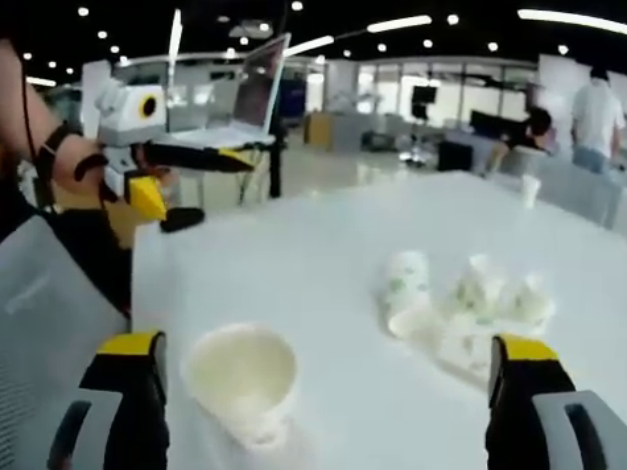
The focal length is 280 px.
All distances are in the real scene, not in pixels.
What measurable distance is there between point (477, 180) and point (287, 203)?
2.594 feet

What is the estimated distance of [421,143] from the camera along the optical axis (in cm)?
529.6

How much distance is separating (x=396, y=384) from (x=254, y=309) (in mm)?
186

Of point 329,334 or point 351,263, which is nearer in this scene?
point 329,334

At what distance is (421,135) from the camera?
209.53 inches

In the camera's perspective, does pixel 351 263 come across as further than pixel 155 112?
Yes

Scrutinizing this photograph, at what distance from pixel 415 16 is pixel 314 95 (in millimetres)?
3015

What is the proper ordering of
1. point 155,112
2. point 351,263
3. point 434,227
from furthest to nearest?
point 434,227, point 351,263, point 155,112

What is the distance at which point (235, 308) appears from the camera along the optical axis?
1.078 ft

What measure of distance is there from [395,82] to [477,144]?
2.622 meters

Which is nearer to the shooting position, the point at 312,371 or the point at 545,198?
the point at 312,371

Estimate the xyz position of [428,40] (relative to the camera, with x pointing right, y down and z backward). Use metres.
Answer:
(2.303, -3.907, -4.311)

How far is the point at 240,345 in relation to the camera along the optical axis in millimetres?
169

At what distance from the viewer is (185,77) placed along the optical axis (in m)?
5.173

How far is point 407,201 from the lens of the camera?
2.280 ft

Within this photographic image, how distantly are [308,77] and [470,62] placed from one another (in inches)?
143.55

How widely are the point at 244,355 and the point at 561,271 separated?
562 mm

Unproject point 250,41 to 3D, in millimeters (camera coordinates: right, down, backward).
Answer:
(-1427, -4137, -4900)

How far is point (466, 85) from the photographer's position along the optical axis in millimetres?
4692

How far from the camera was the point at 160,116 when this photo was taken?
24.7 centimetres

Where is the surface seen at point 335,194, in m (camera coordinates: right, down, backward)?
(0.058, -0.104, -0.719)

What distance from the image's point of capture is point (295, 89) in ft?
18.551

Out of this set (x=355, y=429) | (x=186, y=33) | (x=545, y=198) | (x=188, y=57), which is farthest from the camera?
(x=188, y=57)
